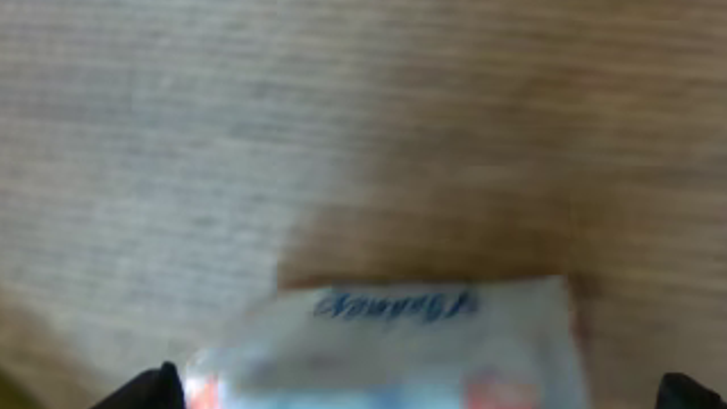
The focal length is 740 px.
Estimate how far from the lens the spot at <255, 87> is.
(A) 6.4 centimetres (B) 11.5 centimetres
Answer:
B
How big is the depth gap between the spot at <105, 232> and the spot at <530, 266>?
(A) 0.4 centimetres (B) 2.5 centimetres (C) 1.4 centimetres (D) 0.7 centimetres
Answer:
B
Is the camera more than 20 centimetres away from the spot at <262, 355>?
(A) Yes (B) No
Answer:
B
Straight-line distance, the spot at <182, 282> to the spot at <255, 87>?
(A) 7.7 centimetres (B) 4.3 centimetres
Answer:
B
